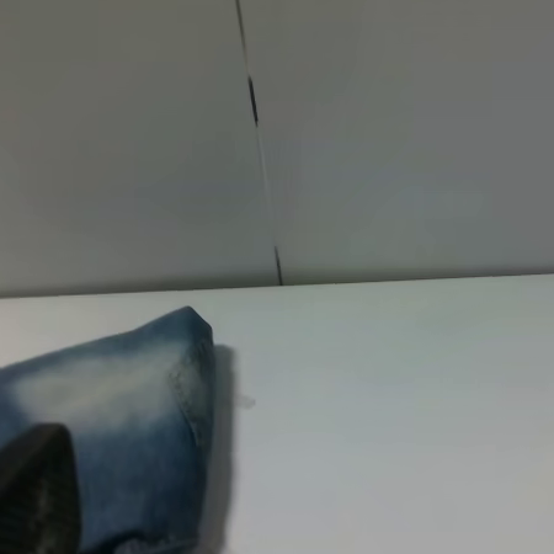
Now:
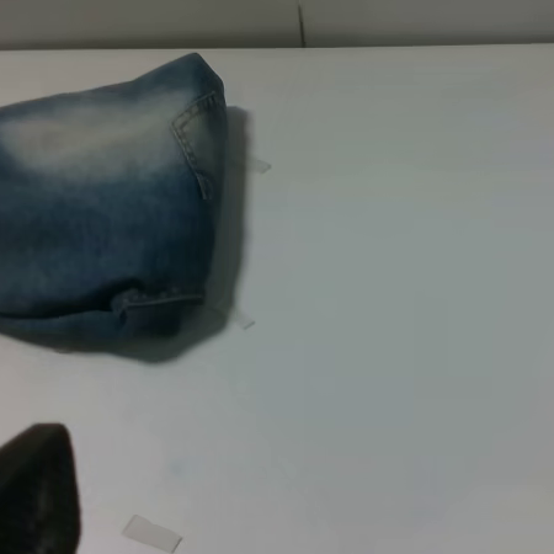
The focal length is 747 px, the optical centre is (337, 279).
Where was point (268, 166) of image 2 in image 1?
[253, 402]
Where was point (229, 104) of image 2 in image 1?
[217, 343]
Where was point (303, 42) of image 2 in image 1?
[280, 280]
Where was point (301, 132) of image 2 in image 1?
[281, 367]
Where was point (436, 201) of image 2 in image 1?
[402, 430]
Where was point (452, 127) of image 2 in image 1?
[413, 357]
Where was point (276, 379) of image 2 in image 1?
out of view
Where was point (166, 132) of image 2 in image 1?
[163, 382]
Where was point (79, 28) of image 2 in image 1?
[84, 278]
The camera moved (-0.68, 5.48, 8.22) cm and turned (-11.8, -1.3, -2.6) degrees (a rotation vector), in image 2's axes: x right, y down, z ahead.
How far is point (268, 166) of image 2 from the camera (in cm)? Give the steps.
Same point in image 1: (253, 402)
Lens distortion: small
Without the rotation = (253, 402) rotated by (11.8, 1.3, 2.6) degrees = (269, 243)
Shift in y = 243 − 166 = 77 px
Pixels from centre = 243 − 279 = -36 px
Depth = (focal length × move down − pixels from centre × move ahead) ÷ shift = (747 × 5.48 − (-36) × 8.22) ÷ 77 = (4093.56 − (-295.92)) ÷ 77 = 4389.48 ÷ 77 = 57.0 cm
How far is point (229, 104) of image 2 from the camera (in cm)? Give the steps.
Same point in image 1: (217, 343)
Lens distortion: small
Without the rotation = (217, 343) rotated by (11.8, 1.3, 2.6) degrees = (235, 183)
Shift in y = 183 − 104 = 79 px
Pixels from centre = 183 − 279 = -96 px
Depth = (focal length × move down − pixels from centre × move ahead) ÷ shift = (747 × 5.48 − (-96) × 8.22) ÷ 79 = (4093.56 − (-789.12)) ÷ 79 = 4882.68 ÷ 79 = 61.8 cm
